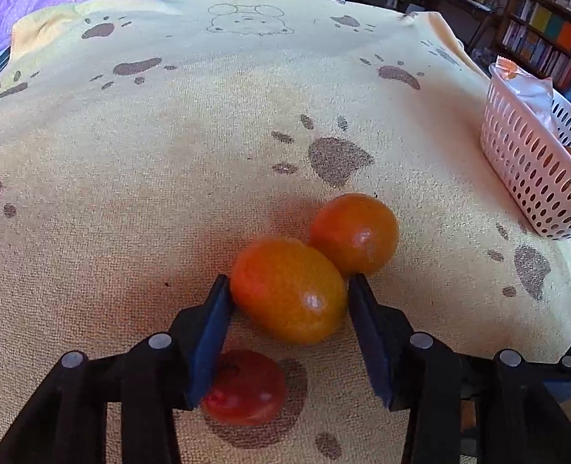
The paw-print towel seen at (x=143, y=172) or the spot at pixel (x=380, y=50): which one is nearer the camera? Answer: paw-print towel seen at (x=143, y=172)
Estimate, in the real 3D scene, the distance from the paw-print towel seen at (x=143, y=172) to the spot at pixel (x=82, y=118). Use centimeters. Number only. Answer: 7.6
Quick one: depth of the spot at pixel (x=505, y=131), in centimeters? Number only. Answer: 17.6
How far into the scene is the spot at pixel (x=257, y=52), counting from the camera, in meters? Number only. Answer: 0.244
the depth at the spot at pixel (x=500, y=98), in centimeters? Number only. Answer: 16.8
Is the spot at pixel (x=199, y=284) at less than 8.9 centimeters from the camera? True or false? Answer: false
